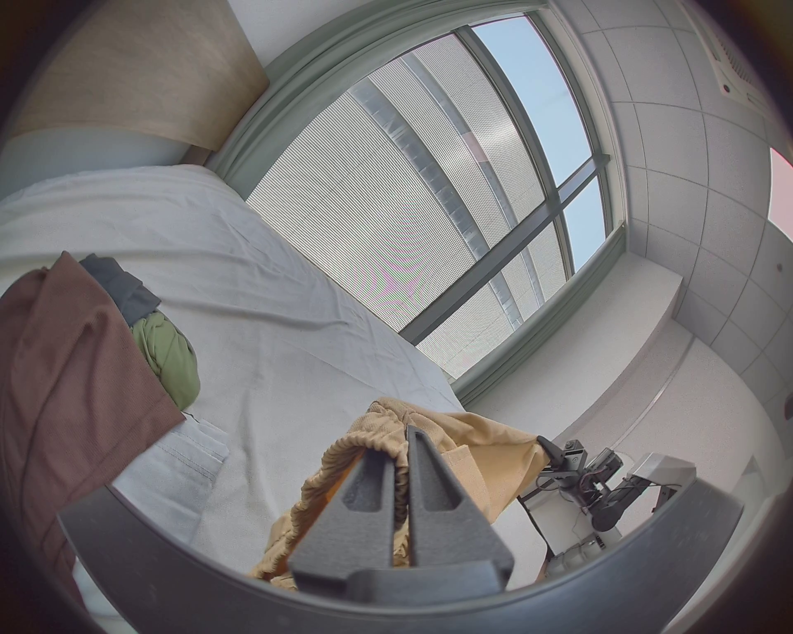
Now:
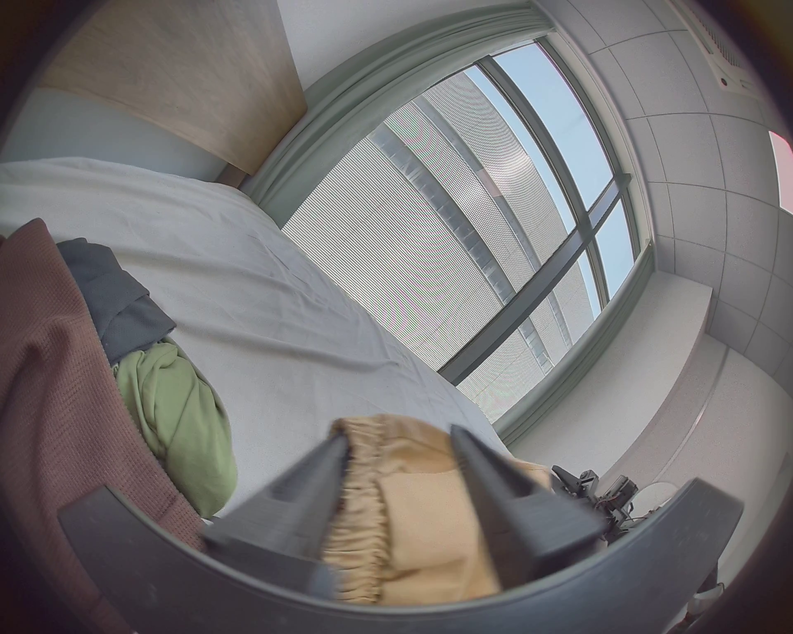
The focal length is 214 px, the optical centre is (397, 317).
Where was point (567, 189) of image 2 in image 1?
[537, 163]
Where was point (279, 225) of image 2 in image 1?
[243, 197]
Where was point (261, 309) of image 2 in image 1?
[221, 282]
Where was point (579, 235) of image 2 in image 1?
[547, 207]
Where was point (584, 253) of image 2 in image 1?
[551, 224]
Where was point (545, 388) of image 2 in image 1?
[504, 351]
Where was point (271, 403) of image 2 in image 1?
[226, 349]
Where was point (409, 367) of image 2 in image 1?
[362, 326]
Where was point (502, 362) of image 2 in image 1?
[461, 325]
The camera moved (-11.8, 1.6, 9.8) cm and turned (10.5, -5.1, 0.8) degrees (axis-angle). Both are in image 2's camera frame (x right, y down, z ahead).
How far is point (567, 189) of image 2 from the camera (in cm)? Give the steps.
In image 1: (537, 163)
Lens distortion: too large to triangulate
Depth ≈ 117.6 cm
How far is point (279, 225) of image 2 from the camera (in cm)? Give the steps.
In image 1: (243, 197)
Lens distortion: too large to triangulate
Depth ≈ 84.6 cm
